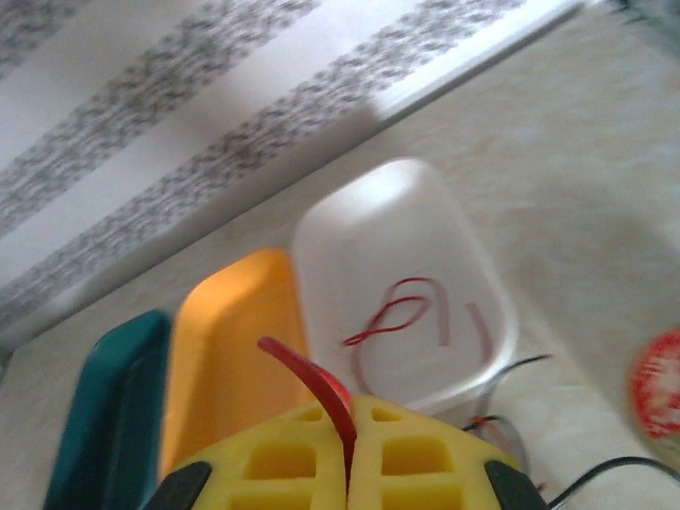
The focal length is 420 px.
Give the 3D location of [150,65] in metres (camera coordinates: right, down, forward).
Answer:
(-0.220, -0.225, 0.480)

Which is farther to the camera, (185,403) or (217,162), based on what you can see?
(217,162)

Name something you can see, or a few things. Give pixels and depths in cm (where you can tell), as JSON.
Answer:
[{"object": "red roll", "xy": [657, 383], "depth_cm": 24.9}, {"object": "white tray", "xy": [320, 228], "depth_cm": 45.7}, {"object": "orange tray", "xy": [228, 339], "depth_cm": 50.8}, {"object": "red cable", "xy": [312, 381]}]

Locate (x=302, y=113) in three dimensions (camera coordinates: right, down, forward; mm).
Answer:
(-51, -195, 556)

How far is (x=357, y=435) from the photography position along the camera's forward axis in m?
0.071

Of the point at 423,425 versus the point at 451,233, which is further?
the point at 451,233

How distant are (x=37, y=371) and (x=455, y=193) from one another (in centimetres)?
75.5

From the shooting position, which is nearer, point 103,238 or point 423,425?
point 423,425

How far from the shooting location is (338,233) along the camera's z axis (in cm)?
47.1

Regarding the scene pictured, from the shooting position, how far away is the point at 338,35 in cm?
48.8

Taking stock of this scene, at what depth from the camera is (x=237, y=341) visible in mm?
500

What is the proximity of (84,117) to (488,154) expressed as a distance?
0.485m

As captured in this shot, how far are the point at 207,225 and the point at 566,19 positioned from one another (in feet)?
1.885

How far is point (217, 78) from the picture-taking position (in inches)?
19.83

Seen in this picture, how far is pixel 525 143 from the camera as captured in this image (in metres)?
0.433

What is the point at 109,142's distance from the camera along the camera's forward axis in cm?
54.5

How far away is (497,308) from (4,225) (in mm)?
695

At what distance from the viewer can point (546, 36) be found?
1.623ft
